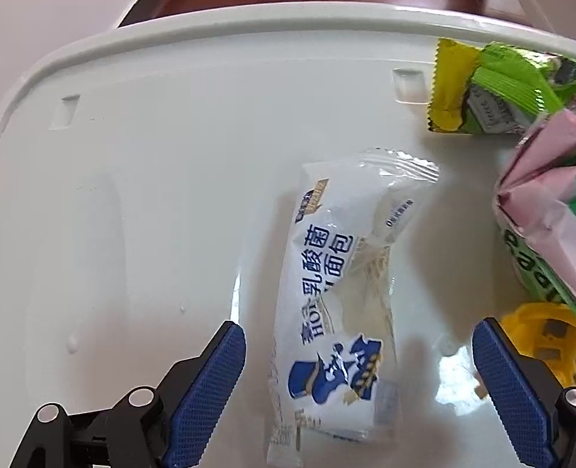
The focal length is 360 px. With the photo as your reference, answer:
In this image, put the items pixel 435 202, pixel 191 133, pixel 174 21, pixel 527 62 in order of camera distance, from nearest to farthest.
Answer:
pixel 527 62 < pixel 435 202 < pixel 191 133 < pixel 174 21

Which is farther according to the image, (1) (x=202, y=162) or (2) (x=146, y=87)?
(2) (x=146, y=87)

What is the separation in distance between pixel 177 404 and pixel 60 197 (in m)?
0.160

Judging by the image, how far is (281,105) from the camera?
0.616 feet

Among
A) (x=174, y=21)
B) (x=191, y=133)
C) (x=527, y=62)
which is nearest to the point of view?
(x=527, y=62)

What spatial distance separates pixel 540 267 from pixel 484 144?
0.094m

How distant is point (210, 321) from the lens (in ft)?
0.488

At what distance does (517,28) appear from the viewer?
197mm

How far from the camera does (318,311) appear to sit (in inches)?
4.51

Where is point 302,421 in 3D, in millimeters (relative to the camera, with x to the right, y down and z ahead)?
(2, 62, 108)

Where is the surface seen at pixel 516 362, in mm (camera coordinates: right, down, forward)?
(59, 35, 77)

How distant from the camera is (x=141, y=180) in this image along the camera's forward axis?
17.8 centimetres

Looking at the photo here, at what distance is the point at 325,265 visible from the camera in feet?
0.388

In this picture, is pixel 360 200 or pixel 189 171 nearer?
pixel 360 200

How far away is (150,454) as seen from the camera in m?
0.062

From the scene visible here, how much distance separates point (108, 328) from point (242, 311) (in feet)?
0.221

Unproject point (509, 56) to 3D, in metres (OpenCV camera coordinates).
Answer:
(0.091, -0.078, 0.118)

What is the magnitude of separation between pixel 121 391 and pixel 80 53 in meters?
0.238

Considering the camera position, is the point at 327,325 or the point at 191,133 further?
the point at 191,133

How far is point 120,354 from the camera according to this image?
146 millimetres

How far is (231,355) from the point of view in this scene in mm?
108

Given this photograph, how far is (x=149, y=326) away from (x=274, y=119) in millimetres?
120

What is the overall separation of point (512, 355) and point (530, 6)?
0.887 meters
